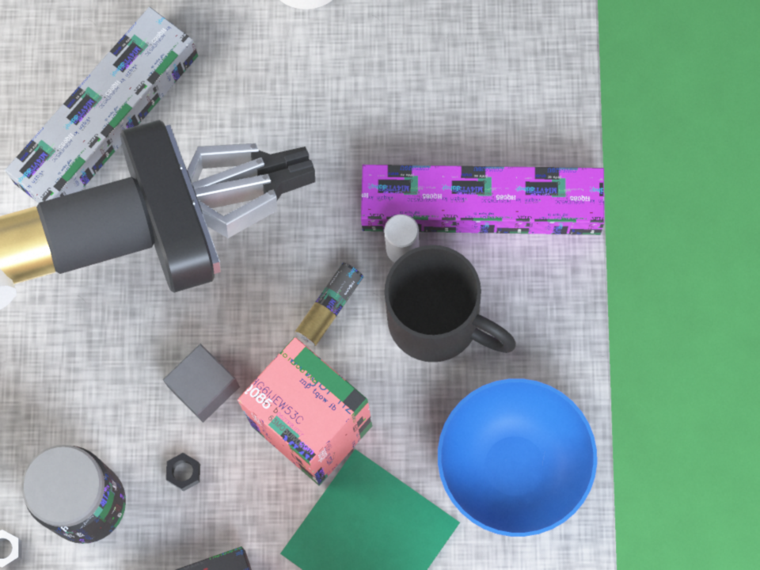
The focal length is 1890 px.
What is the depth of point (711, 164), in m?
2.53
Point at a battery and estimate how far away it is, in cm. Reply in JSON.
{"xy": [329, 304], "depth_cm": 153.9}
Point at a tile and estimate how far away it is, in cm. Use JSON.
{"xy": [370, 524], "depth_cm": 151.1}
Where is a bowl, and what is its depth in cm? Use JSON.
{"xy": [517, 457], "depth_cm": 152.0}
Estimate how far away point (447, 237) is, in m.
1.57
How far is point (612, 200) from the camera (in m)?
2.52
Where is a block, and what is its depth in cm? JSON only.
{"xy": [201, 382], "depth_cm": 150.9}
